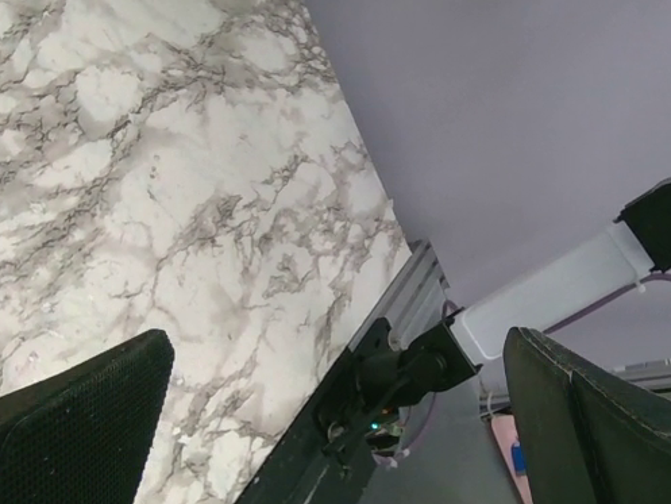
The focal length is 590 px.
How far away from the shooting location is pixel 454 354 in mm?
583

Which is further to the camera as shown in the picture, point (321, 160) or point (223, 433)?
point (321, 160)

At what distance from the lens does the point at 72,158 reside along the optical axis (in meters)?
0.43

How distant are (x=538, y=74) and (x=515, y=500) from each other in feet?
2.30

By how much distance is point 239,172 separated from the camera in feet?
1.93

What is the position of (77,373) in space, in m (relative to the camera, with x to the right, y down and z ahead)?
(-0.048, 0.023, 0.110)

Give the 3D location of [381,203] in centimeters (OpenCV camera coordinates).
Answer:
(6.6, -6.8, 83.0)

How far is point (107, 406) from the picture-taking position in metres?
0.11

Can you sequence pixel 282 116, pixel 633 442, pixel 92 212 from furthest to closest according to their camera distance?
pixel 282 116
pixel 92 212
pixel 633 442

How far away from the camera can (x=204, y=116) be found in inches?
22.23

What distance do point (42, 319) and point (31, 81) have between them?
169mm

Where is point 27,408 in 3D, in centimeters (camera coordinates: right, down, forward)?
(-4.8, 2.5, 9.3)

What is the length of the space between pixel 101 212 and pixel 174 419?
0.544 feet

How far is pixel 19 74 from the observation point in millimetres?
417

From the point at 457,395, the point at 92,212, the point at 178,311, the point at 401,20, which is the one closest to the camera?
the point at 92,212

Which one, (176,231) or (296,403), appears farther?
(296,403)

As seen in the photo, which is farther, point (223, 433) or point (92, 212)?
point (223, 433)

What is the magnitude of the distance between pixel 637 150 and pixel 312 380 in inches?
19.69

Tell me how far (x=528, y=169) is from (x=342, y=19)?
1.072 ft

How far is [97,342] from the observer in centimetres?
41.6

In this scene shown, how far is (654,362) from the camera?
0.83 meters

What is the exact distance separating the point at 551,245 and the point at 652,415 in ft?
2.59

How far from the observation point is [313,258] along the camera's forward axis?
65.7cm
